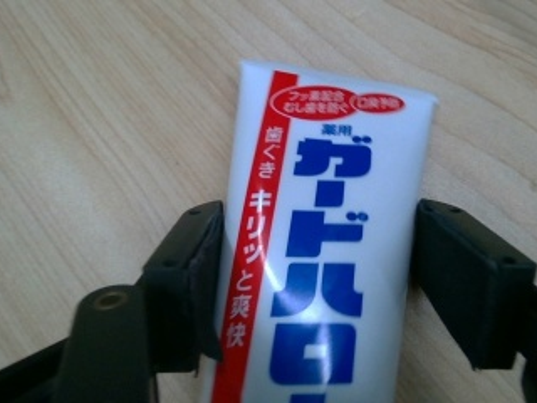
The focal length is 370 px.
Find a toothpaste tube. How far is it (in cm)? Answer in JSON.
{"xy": [333, 130], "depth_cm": 8.8}
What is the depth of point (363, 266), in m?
0.082
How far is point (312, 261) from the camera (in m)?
0.081
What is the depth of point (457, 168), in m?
0.113
